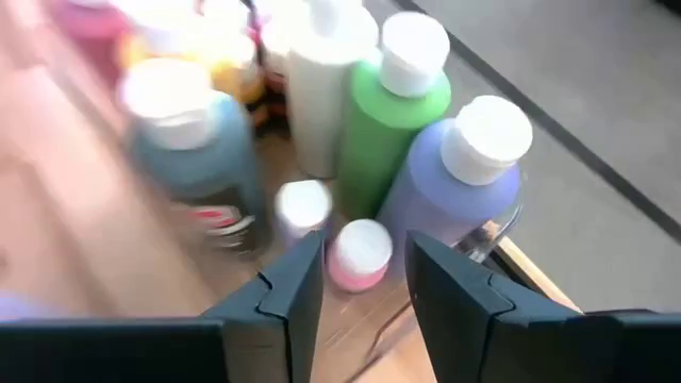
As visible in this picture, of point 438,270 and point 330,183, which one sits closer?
point 438,270

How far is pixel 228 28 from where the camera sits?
216mm

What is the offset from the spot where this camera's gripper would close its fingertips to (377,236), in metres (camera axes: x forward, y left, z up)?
(0.063, -0.009, -0.005)

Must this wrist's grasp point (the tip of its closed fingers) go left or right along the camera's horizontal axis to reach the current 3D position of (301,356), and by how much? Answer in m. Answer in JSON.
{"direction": "left", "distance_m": 0.019}

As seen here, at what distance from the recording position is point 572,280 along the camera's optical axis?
3.787 ft

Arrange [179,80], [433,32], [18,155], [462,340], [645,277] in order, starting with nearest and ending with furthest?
[462,340]
[179,80]
[433,32]
[18,155]
[645,277]

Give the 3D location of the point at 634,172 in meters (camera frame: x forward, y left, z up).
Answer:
(1.356, -1.176, 0.068)

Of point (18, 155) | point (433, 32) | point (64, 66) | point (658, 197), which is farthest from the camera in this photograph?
point (658, 197)

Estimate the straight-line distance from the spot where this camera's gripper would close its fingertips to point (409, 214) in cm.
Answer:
5.9

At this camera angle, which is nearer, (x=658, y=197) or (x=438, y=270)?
(x=438, y=270)

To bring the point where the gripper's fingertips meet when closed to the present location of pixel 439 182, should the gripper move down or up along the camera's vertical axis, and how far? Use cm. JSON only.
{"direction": "up", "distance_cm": 2.2}

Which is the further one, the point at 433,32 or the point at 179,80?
the point at 433,32

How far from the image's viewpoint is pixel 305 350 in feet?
0.260

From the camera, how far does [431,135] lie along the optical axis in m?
0.149

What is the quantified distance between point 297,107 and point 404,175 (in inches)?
3.92

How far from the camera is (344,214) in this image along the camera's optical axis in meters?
0.281

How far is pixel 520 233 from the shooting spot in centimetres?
121.3

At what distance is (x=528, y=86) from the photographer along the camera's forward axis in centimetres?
150.7

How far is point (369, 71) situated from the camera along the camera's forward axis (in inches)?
6.45

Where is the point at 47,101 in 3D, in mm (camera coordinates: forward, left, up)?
(305, 260, 79)

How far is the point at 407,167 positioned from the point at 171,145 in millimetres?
97

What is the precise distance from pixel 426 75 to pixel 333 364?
197 millimetres

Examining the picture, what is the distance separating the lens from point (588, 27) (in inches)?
66.90

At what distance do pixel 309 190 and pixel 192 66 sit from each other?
0.079m

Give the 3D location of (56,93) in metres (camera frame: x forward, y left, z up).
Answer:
(0.310, 0.255, 0.088)

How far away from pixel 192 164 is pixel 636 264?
1550 millimetres

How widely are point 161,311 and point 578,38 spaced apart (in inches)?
82.11
